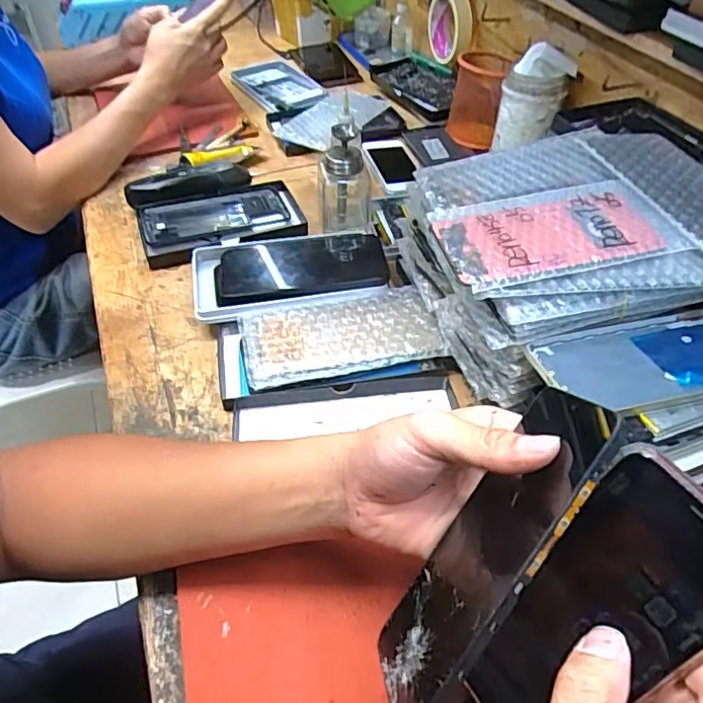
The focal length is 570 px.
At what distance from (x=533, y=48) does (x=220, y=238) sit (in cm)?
39.8

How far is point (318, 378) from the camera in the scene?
1.549ft

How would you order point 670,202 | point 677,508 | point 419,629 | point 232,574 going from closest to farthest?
point 677,508
point 419,629
point 232,574
point 670,202

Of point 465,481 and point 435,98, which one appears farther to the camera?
point 435,98

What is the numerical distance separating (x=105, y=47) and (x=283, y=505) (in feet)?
2.48

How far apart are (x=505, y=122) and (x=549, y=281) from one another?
379mm

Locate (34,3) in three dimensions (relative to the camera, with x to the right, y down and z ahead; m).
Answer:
(-0.543, -0.596, 0.975)

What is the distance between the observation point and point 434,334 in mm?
498

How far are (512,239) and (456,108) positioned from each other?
482mm

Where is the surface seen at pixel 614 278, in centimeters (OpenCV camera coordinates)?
(17.9, -5.0, 38.7)

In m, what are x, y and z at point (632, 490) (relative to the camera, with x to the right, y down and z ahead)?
(0.126, 0.063, 0.255)

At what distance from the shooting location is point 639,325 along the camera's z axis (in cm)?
41.8

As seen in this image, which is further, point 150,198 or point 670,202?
point 150,198

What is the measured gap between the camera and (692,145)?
48.7 centimetres

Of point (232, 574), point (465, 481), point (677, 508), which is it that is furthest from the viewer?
point (232, 574)

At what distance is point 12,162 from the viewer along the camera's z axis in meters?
0.59

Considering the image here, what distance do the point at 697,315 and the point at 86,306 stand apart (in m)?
0.75

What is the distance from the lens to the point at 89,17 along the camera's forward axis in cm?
91.9

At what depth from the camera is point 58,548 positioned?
0.34 m

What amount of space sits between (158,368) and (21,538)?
7.34 inches

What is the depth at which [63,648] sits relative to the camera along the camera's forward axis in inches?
20.44

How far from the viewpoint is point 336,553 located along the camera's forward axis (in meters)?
0.39

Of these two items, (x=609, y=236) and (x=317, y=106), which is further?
(x=317, y=106)
